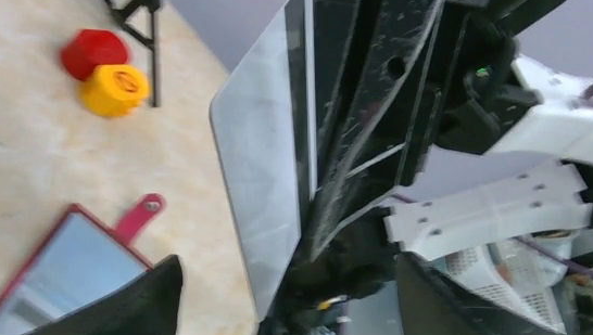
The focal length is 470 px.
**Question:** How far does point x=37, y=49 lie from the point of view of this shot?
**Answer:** Approx. 43.5 cm

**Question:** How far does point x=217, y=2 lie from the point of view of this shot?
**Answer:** Approx. 71.1 cm

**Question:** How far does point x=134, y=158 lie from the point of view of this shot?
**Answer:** Approx. 47.2 cm

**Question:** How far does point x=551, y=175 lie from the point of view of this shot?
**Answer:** Approx. 47.7 cm

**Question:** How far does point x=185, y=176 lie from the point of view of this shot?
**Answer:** Approx. 52.3 cm

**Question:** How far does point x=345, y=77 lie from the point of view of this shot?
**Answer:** Approx. 18.9 cm

